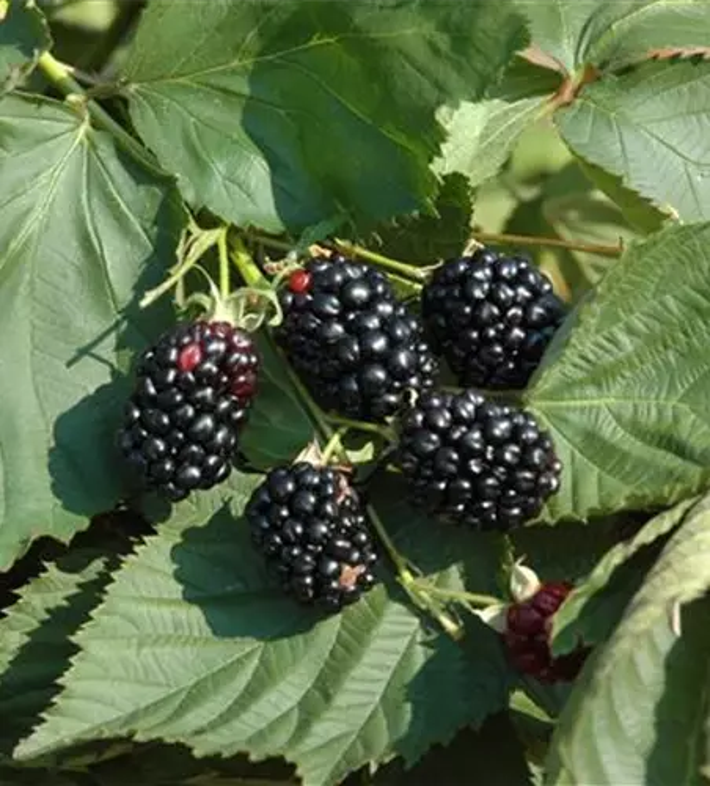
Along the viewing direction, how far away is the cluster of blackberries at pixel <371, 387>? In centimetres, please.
Roughly 45.7 centimetres from the viewpoint.

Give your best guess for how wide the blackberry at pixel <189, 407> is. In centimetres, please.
Roughly 1.7 centimetres.

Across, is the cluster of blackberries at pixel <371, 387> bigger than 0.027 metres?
Yes.

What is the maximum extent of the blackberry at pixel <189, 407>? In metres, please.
My estimate is 0.027 metres.

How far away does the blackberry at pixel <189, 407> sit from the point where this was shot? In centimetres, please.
Roughly 45.3 centimetres.

